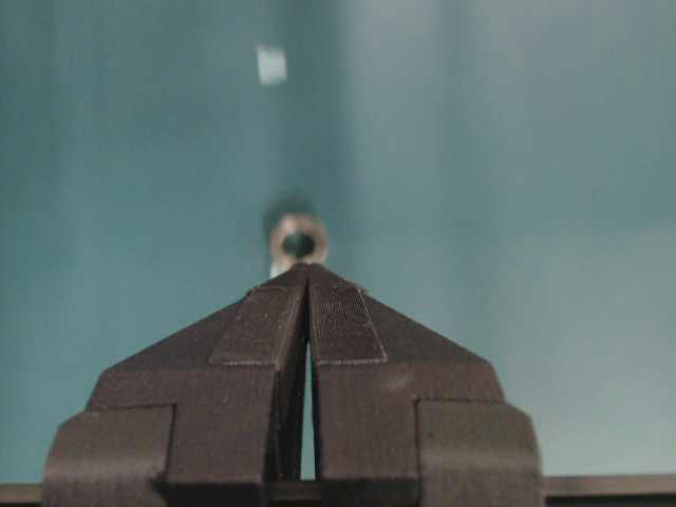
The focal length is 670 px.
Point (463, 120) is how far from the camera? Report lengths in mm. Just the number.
291

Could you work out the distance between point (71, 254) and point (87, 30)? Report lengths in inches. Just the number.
3.9

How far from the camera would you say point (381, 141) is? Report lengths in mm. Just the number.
289

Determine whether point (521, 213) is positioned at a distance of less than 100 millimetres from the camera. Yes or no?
No.

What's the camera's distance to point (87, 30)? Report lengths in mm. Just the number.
292

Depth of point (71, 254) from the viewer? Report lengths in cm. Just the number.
28.5

